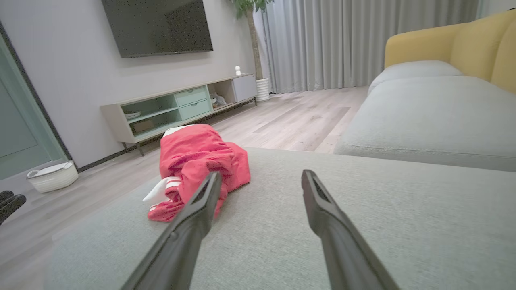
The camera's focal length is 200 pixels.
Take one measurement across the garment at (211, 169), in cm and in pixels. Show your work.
Physical size ≈ 15.7 cm
Edge pixels: (160, 175), (249, 166)
Size in pixels = sqrt((249 - 160)^2 + (175 - 166)^2) = 89 px
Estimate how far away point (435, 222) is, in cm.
21.6
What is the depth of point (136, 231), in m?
0.318
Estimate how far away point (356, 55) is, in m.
3.107
